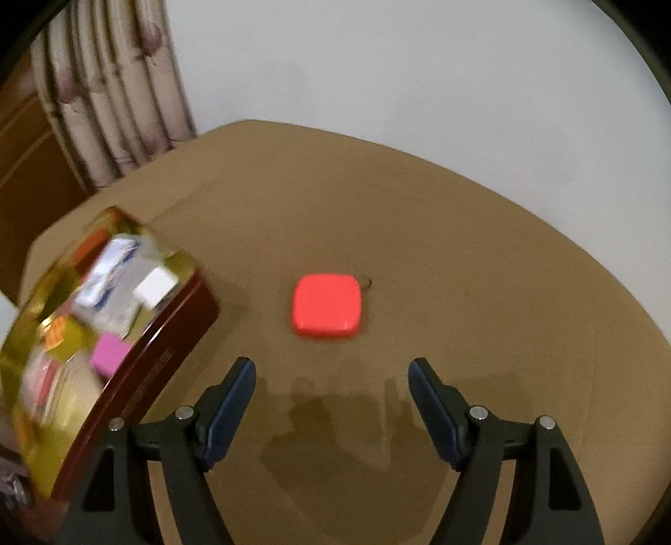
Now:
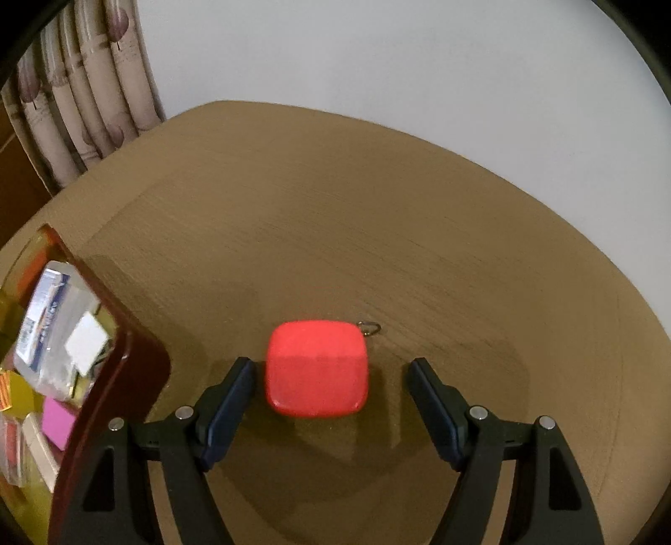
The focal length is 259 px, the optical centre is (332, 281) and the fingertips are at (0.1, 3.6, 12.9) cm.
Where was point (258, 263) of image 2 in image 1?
[291, 241]
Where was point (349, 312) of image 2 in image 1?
[355, 275]
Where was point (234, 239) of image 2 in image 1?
[268, 226]
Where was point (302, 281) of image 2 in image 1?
[322, 253]
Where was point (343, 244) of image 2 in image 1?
[353, 231]
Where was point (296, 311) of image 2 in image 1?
[315, 270]
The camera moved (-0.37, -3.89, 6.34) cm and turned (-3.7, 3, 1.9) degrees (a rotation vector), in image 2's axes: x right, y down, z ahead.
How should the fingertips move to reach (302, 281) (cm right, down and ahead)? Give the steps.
In image 1: (322, 253)
Lens distortion: small
Corrected for the turn = (322, 253) rotated by (3.7, -3, -1.9) degrees = (307, 236)
Disparity in y = 236 - 281 = -45 px
Pixels from centre = 236 - 281 = -45 px
Depth = (focal length * move down - pixels from centre * move ahead) / disparity = (259 * (-3.89) - (-45) * 6.34) / (-45) = (-1007.51 - (-285.3)) / (-45) = -722.21 / (-45) = 16.0 cm
Right of the camera = (x - centre x) * depth / focal length = (302 - 332) * 16.0 / 259 = -1.9 cm
Down from the camera = (y - centre y) * depth / focal length = (281 - 281) * 16.0 / 259 = 0.0 cm
From the fingertips = (right, down, depth) - fingertips = (-1.9, 0.0, 16.0) - (0.1, 3.6, 12.9) = (-2.0, -3.6, 3.1) cm
Between the fingers? no
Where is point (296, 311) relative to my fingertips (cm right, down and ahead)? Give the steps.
In image 1: (315, 270)
Lens distortion: small
Corrected for the turn = (315, 270) rotated by (3.7, -3, -1.9) degrees = (301, 254)
Disparity in y = 254 - 311 = -57 px
Pixels from centre = 254 - 281 = -27 px
Depth = (focal length * move down - pixels from centre * move ahead) / disparity = (259 * (-3.89) - (-27) * 6.34) / (-57) = (-1007.51 - (-171.18)) / (-57) = -836.33 / (-57) = 14.7 cm
Right of the camera = (x - centre x) * depth / focal length = (296 - 332) * 14.7 / 259 = -2.0 cm
Down from the camera = (y - centre y) * depth / focal length = (311 - 281) * 14.7 / 259 = 1.7 cm
From the fingertips = (right, down, depth) - fingertips = (-2.0, 1.7, 14.7) - (0.1, 3.6, 12.9) = (-2.1, -1.9, 1.8) cm
Between the fingers? no
